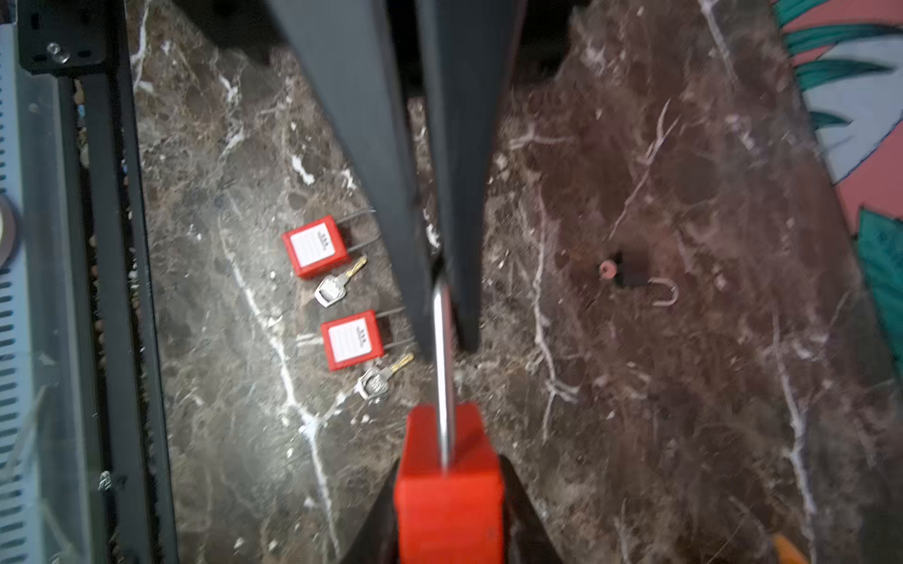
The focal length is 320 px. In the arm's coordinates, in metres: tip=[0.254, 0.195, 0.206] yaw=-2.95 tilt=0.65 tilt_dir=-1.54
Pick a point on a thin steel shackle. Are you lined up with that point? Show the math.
Thin steel shackle: at (442, 372)
Where the gripper would land if lowered vertically: (444, 471)
Gap right in the picture ≈ -0.004 m
Gap up in the picture ≈ 0.029 m
Picture right, in the arm's axes = (cos(yaw), sin(yaw)) = (cos(-2.95), sin(-2.95)) = (-0.982, -0.190)
Picture up, in the arm's axes = (-sin(yaw), cos(yaw)) = (0.190, -0.982)
Move = gap right * picture right + gap up * picture up = -0.004 * (-0.982, -0.190) + 0.029 * (0.190, -0.982) = (0.009, -0.028) m
Target = tip + move = (0.254, 0.195) + (0.009, -0.028) = (0.263, 0.167) m
Length of the move = sqrt(0.009^2 + (-0.028)^2) = 0.029 m
Lined up (within 0.02 m)? 0.029 >= 0.02, so no
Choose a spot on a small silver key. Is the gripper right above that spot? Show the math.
Small silver key: at (332, 288)
Where the gripper would land if lowered vertically: (444, 471)
Gap right in the picture ≈ -0.079 m
Gap up in the picture ≈ 0.086 m
Picture right, in the arm's axes = (cos(yaw), sin(yaw)) = (cos(-2.95), sin(-2.95)) = (-0.982, -0.190)
Picture up, in the arm's axes = (-sin(yaw), cos(yaw)) = (0.190, -0.982)
Move = gap right * picture right + gap up * picture up = -0.079 * (-0.982, -0.190) + 0.086 * (0.190, -0.982) = (0.094, -0.069) m
Target = tip + move = (0.254, 0.195) + (0.094, -0.069) = (0.348, 0.126) m
Length of the move = sqrt(0.094^2 + (-0.069)^2) = 0.117 m
Lined up (within 0.02 m)? 0.117 >= 0.02, so no
